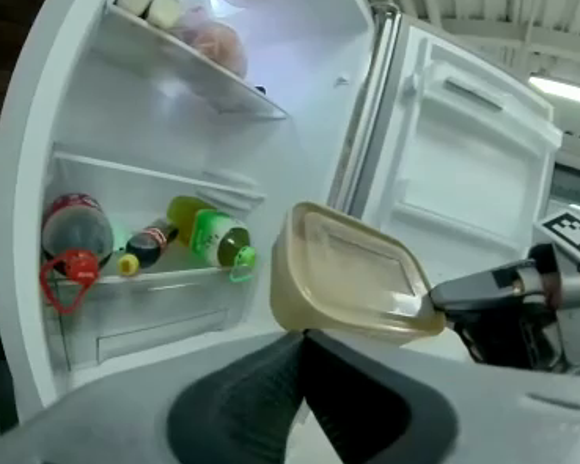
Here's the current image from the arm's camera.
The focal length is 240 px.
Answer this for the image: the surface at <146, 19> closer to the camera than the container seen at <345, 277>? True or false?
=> False.
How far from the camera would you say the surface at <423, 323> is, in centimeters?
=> The distance between the lens and the surface at <423, 323> is 17.8 cm.
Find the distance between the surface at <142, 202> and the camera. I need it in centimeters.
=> In camera coordinates, the surface at <142, 202> has a depth of 54.1 cm.
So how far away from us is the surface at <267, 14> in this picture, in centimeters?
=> The depth of the surface at <267, 14> is 42.3 cm.
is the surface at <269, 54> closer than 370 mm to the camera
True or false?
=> False.
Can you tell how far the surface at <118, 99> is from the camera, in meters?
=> The camera sees the surface at <118, 99> at a depth of 0.445 m.
